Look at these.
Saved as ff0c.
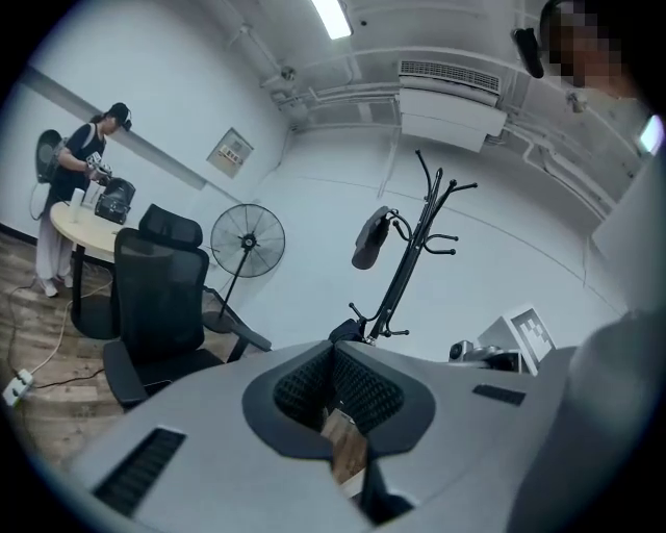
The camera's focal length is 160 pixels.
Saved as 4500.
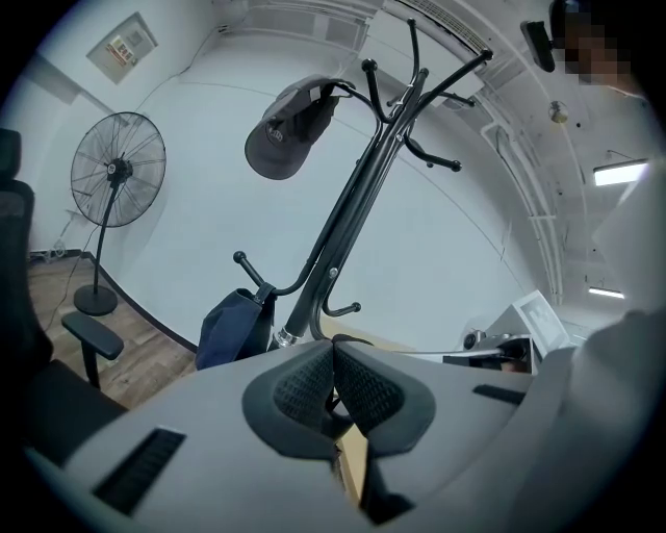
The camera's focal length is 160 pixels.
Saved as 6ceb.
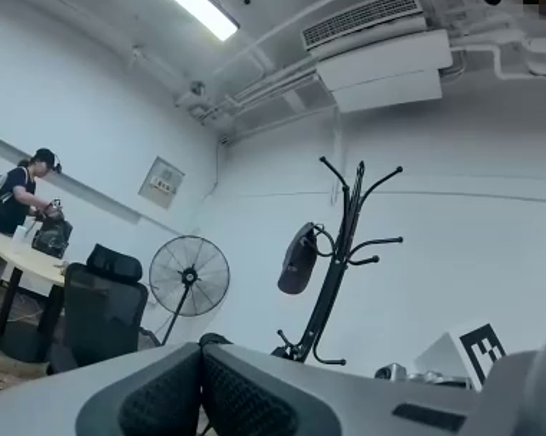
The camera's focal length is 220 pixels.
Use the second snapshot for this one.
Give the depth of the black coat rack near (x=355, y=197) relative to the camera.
Somewhere near 0.22 m.
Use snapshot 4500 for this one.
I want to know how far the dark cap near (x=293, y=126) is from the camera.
About 0.29 m from the camera.
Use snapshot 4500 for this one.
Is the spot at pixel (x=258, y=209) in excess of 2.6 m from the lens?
No.
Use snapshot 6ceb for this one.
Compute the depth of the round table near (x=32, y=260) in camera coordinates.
Estimated at 0.84 m.
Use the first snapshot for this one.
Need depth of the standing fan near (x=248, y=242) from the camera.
Around 1.64 m.
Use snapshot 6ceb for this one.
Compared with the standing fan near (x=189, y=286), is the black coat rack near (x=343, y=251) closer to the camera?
Yes.
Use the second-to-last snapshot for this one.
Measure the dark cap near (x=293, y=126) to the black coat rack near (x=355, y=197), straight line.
Approximately 0.26 m.
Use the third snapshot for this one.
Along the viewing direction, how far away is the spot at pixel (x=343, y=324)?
That's 1.54 m.
